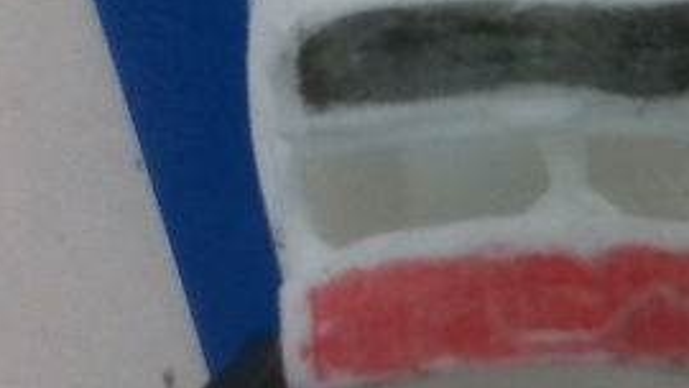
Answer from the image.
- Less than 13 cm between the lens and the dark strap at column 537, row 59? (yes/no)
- yes
